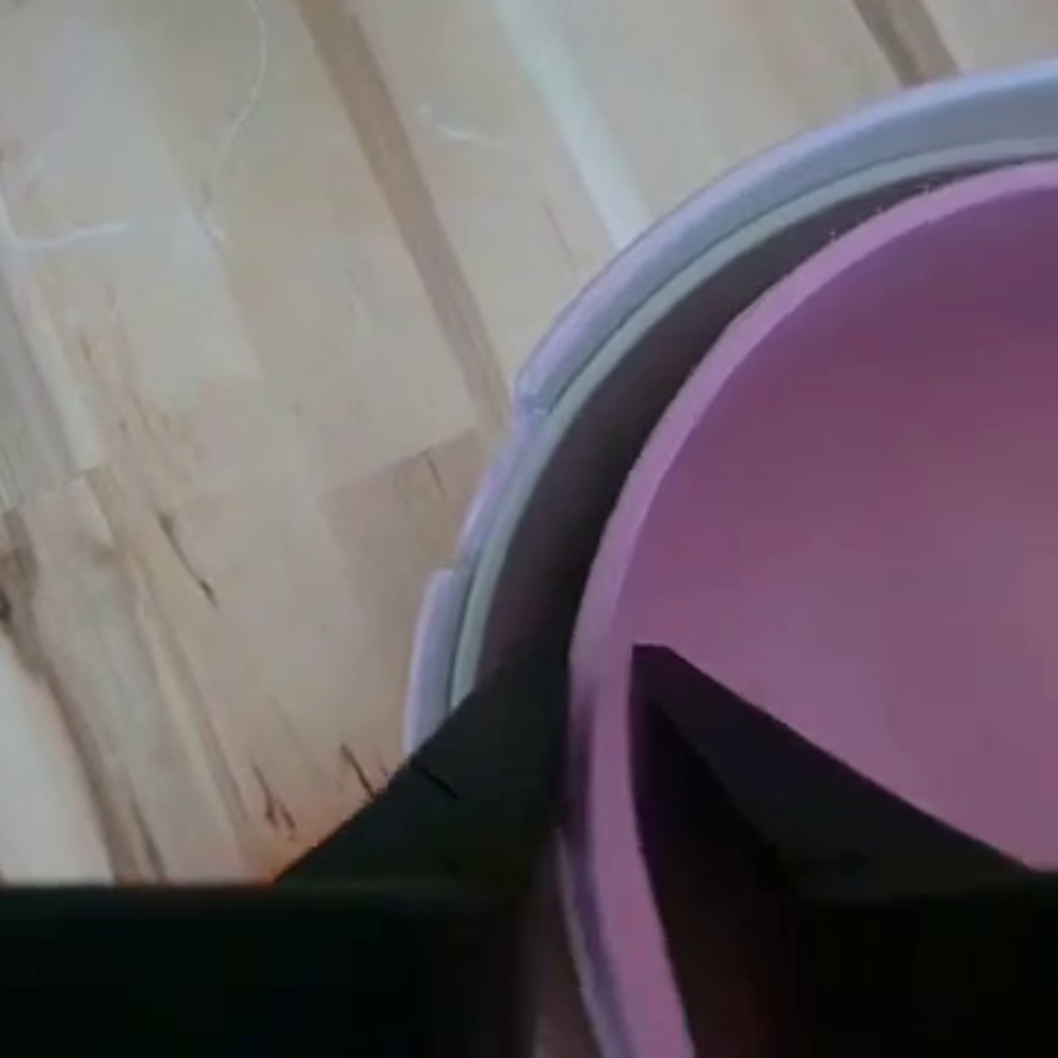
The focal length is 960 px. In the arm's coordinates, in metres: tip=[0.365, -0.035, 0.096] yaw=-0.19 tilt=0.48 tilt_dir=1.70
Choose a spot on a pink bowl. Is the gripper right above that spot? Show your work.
Pink bowl: at (1030, 515)
Where the gripper would land: (622, 653)
Gap right in the image ≈ 0.060 m
Gap up in the image ≈ 0.022 m
Image right, in the arm's axes = (cos(yaw), sin(yaw)) = (cos(-0.19), sin(-0.19)) = (0.982, -0.189)
Image up, in the arm's axes = (-sin(yaw), cos(yaw)) = (0.189, 0.982)
Move = gap right * image right + gap up * image up = 0.060 * (0.982, -0.189) + 0.022 * (0.189, 0.982) = (0.063, 0.010) m
Goal = tip + move = (0.365, -0.035) + (0.063, 0.010) = (0.428, -0.025) m
Length of the move = sqrt(0.063^2 + 0.010^2) = 0.064 m
Lined up (within 0.02 m)? 0.064 >= 0.02, so no
